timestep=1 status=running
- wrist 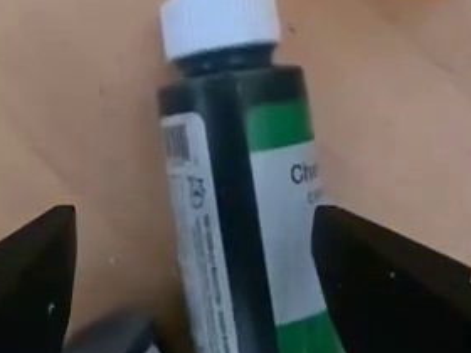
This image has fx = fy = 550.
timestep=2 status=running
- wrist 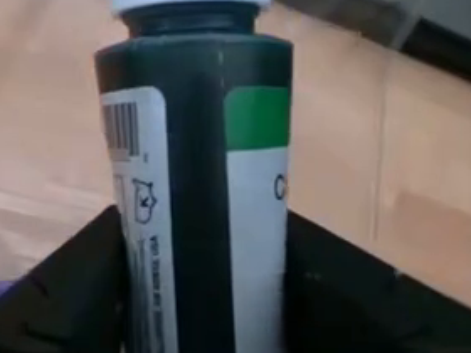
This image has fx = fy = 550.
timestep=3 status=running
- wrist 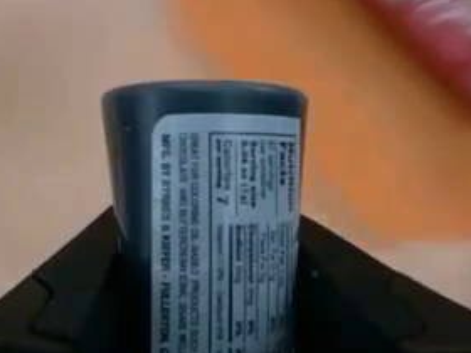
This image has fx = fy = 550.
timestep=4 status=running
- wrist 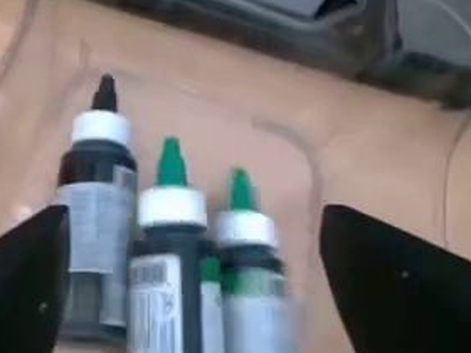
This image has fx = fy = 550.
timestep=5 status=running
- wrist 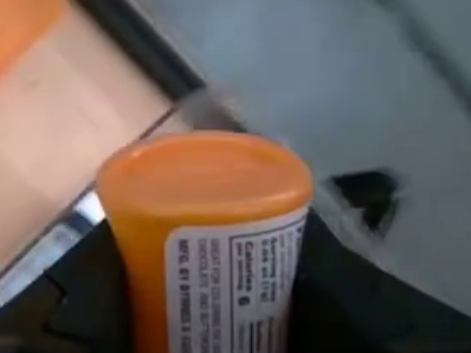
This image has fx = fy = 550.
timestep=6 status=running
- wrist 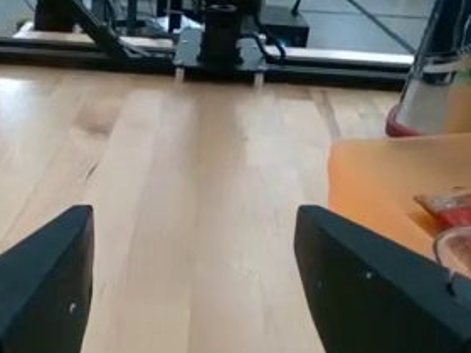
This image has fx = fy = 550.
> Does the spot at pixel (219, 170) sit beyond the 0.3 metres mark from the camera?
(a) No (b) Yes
(b)
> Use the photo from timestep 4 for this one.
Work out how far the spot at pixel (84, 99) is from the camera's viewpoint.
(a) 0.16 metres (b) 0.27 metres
(b)
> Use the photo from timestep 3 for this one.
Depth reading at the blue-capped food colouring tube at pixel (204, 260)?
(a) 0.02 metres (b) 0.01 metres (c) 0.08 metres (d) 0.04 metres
(c)
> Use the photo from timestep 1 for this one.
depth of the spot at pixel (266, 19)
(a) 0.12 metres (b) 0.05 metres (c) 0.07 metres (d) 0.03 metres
(a)
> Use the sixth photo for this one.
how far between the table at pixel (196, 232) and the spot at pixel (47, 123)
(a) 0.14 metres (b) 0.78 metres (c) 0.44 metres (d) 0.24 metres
(d)
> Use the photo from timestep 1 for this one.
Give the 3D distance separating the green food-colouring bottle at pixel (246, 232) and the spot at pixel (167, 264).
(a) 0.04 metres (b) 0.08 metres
(a)
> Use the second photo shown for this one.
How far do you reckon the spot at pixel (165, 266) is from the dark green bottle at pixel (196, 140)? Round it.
0.02 metres
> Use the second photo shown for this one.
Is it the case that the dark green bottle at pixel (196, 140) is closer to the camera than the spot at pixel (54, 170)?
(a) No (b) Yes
(b)
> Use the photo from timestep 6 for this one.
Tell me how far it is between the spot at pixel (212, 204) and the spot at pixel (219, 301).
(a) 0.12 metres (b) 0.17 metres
(a)
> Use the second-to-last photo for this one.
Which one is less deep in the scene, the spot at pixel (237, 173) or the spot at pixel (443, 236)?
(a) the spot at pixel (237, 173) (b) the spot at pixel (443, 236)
(a)
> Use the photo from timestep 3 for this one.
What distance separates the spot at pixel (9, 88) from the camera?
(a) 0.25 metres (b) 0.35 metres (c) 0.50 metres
(a)
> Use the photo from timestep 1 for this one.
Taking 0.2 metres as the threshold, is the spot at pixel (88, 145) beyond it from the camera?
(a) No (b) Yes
(a)
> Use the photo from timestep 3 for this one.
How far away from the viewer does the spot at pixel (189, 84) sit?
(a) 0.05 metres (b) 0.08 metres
(b)
